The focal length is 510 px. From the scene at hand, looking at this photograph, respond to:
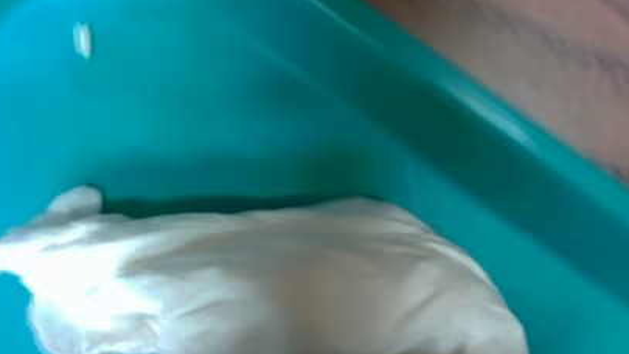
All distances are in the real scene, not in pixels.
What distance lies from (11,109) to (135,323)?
0.051 m

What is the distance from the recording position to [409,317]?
0.297 feet

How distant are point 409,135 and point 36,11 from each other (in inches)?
3.04

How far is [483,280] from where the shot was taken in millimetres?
98

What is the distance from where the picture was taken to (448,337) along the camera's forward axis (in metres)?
0.091

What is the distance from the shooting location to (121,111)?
104 millimetres

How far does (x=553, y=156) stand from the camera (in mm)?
87

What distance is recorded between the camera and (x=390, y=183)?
10.2 centimetres

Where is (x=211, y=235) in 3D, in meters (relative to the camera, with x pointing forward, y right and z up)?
(0.100, -0.020, -0.012)

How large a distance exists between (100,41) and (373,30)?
0.180 feet

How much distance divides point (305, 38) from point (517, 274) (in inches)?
2.51

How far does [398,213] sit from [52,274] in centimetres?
7.2

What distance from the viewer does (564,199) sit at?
0.297ft

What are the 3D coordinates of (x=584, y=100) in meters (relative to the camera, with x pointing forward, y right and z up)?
(0.102, 0.055, 0.016)

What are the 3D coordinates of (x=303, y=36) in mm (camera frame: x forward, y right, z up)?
(94, -2, 26)

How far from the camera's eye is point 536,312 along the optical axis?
0.338ft

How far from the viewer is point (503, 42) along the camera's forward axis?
102 mm
